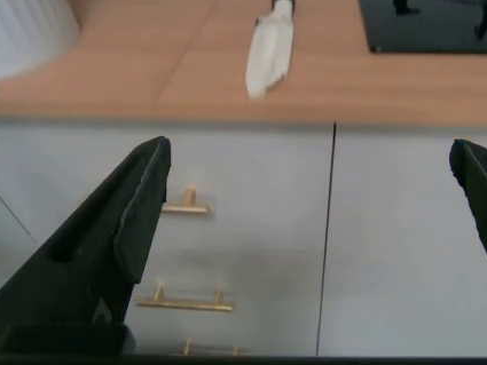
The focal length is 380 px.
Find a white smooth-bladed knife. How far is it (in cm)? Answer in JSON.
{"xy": [271, 49], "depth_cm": 36.7}
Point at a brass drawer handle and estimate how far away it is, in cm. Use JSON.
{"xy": [189, 206], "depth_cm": 41.2}
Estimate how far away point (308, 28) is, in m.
0.427
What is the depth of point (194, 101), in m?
0.328
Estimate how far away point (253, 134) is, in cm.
35.4
